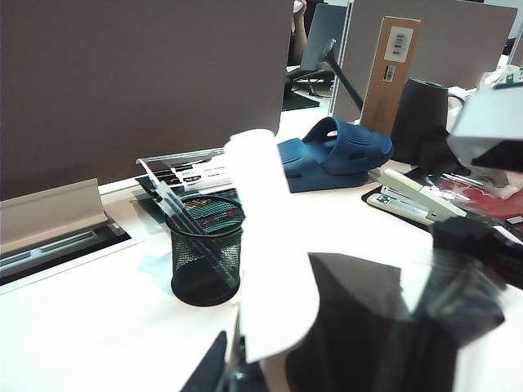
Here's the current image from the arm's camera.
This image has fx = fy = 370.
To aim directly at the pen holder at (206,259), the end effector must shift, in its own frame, down.
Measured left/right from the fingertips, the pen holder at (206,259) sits 67 millimetres to the left.
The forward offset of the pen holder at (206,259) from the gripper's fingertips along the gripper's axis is 283 millimetres.
